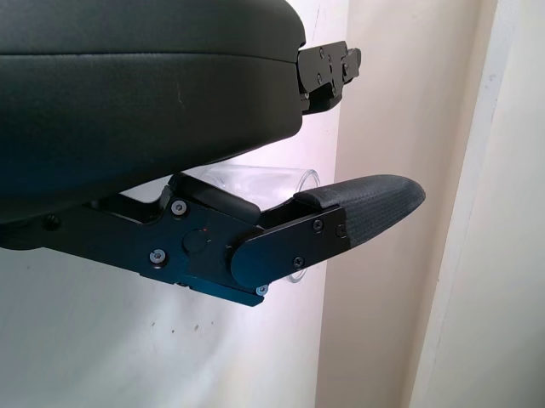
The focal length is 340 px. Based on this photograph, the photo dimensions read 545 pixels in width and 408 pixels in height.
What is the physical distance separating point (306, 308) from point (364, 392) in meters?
0.45

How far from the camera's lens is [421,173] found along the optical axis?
58.0 cm

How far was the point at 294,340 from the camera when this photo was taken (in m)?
0.44

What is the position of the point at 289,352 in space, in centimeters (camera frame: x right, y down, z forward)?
(2.4, 19.4, 43.0)

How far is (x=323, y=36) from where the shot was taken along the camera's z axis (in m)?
0.39

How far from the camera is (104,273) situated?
0.462 feet

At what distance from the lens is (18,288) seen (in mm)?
109

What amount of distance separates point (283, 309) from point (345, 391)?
0.55m

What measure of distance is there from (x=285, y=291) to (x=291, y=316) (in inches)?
2.05

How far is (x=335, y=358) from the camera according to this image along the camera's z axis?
0.78 metres

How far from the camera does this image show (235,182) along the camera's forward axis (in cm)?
21.8

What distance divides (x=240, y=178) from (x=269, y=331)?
0.20m

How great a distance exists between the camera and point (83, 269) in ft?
0.43

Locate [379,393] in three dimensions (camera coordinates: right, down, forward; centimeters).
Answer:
(25.0, 44.7, 77.0)

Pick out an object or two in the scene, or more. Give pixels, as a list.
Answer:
- cup (256, 183)
